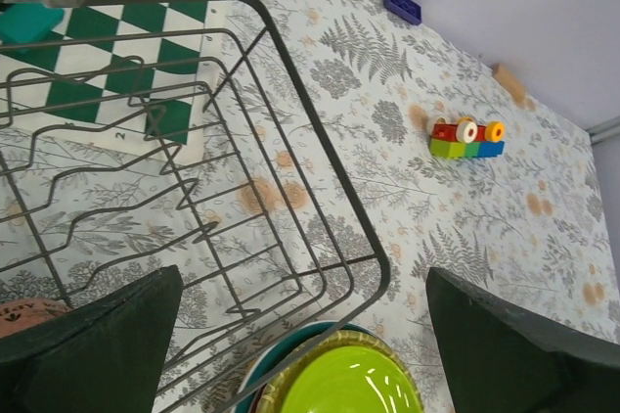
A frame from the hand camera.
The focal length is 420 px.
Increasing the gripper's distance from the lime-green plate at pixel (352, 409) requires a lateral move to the left.
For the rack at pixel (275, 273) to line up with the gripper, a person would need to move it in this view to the right.
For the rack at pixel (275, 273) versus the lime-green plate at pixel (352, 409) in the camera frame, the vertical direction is up.
